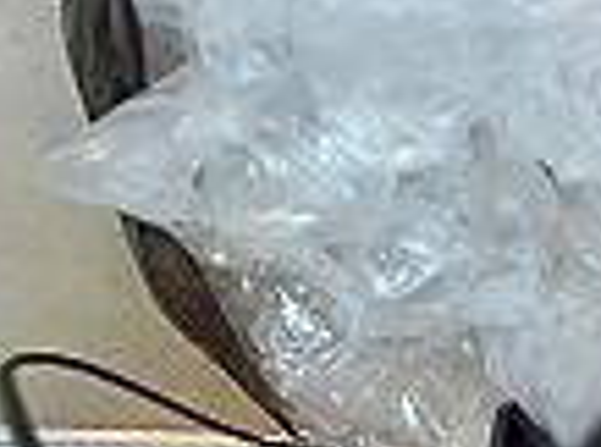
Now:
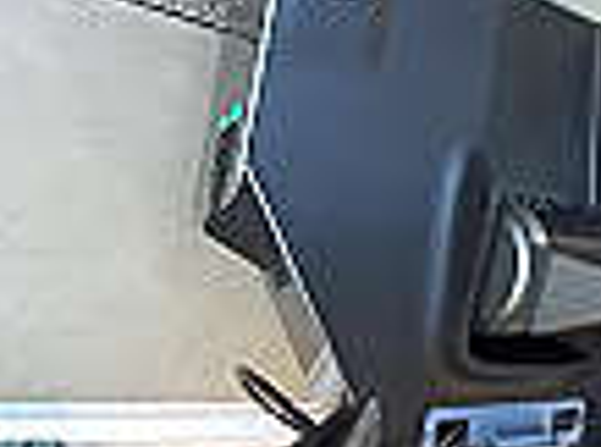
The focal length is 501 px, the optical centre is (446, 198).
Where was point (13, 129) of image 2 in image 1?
out of view
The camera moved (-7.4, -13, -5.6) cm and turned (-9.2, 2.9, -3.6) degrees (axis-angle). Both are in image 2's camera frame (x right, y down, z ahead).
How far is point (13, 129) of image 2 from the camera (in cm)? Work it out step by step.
Match in image 1: out of view, so can't triangulate
Estimated depth: about 58.6 cm
